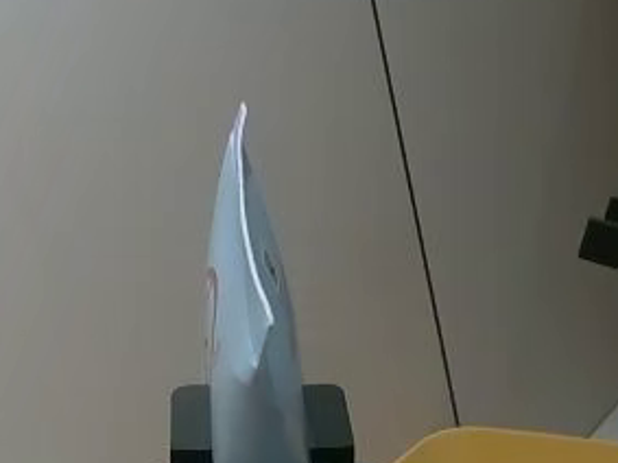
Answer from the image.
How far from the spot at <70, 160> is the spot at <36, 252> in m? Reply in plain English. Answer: In the real scene, the spot at <36, 252> and the spot at <70, 160> are separated by 0.049 m, point to point.
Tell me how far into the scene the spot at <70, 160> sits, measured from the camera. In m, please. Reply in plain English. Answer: The spot at <70, 160> appears at a camera distance of 0.414 m.
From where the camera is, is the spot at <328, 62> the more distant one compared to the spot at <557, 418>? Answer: nope
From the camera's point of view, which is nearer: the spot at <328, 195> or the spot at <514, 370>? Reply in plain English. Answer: Of the two, the spot at <328, 195> and the spot at <514, 370>, the one nearest the camera is the spot at <328, 195>.
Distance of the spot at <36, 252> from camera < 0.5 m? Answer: yep
